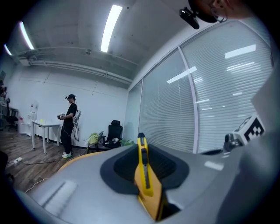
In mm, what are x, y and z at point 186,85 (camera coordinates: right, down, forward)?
(526, -300, 651)

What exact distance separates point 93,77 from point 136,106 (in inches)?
89.68

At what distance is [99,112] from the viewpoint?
2.190 m

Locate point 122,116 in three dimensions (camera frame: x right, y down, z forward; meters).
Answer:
(-0.762, 0.198, 2.577)

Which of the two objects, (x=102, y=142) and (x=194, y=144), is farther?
(x=102, y=142)

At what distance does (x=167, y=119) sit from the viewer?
2.727 ft

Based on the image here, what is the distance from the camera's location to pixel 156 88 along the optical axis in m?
1.136

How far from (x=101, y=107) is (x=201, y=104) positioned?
106.05 inches

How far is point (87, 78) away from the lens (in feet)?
6.686

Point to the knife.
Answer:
(143, 159)

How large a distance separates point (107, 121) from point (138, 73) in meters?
2.057

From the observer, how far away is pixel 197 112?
20.25 inches

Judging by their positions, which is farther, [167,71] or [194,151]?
[167,71]

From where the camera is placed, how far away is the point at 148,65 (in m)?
1.525

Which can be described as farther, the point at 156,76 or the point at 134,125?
the point at 134,125

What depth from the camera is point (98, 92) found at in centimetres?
225.2

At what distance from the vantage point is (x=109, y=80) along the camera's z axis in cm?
251.5

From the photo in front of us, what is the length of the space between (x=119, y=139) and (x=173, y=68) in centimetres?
245.3
